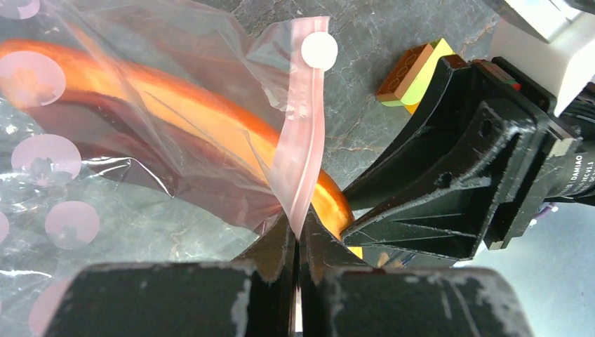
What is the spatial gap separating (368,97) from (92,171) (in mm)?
254

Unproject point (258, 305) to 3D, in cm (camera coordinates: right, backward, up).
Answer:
(-0.6, -4.1, -1.8)

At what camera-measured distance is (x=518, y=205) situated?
5.97 inches

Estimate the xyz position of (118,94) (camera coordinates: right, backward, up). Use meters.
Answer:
(-0.144, -0.235, 0.059)

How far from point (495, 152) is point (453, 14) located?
0.278 metres

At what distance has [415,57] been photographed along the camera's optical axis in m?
0.301

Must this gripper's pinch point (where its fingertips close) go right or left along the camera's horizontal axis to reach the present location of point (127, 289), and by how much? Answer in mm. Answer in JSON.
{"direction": "left", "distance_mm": 17}

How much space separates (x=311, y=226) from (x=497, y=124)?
9.0cm

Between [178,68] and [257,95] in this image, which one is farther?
[257,95]

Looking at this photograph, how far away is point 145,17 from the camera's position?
0.762 feet

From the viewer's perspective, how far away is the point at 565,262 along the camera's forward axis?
478mm

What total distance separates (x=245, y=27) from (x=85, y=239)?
0.710 feet

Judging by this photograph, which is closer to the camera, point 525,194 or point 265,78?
point 525,194

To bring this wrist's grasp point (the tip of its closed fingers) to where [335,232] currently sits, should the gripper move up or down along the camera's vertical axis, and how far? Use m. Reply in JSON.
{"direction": "down", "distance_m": 0.023}

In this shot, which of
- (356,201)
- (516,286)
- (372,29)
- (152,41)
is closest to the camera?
(356,201)

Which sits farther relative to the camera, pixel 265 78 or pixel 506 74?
pixel 265 78

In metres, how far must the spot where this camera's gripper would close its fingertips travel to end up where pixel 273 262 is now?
0.071

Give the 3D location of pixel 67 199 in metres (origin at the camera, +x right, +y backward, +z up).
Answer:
(-0.180, -0.230, -0.023)

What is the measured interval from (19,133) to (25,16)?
3.18 inches

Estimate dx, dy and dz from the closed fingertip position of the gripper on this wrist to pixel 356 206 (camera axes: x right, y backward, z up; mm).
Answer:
(41, -68, -8)

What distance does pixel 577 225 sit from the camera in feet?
1.566

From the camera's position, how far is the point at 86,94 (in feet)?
0.747

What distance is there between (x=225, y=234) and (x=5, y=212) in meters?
0.158

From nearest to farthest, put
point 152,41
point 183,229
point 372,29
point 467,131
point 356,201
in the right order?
point 467,131 < point 356,201 < point 152,41 < point 183,229 < point 372,29

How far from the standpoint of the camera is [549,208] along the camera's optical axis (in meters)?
0.438

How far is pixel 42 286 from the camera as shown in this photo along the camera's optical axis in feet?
0.757

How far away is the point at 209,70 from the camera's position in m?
0.256
